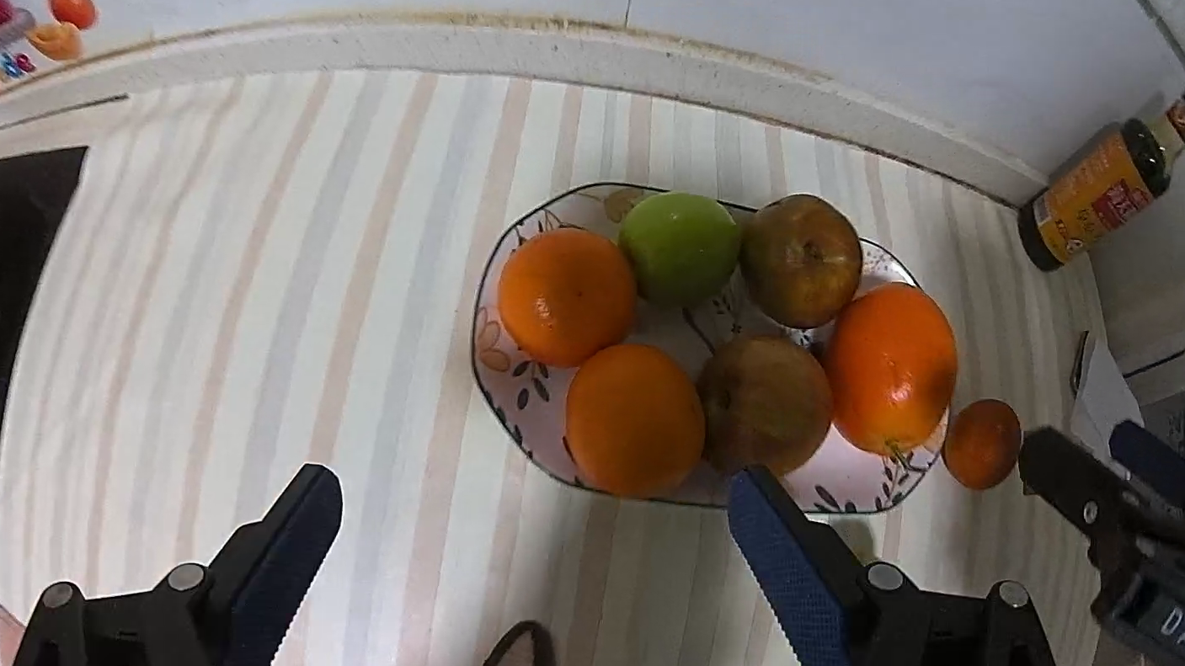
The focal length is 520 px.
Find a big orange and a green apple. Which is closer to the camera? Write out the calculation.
Big orange: pixel (890, 360), depth ≈ 18.8 cm
Green apple: pixel (680, 242), depth ≈ 22.1 cm
Comparison: 18.8 < 22.1
Closer to the camera: big orange
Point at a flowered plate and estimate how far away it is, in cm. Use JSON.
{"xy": [525, 395], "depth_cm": 23.9}
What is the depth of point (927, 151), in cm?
29.5
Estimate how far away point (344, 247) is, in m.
0.280
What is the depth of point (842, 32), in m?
0.238
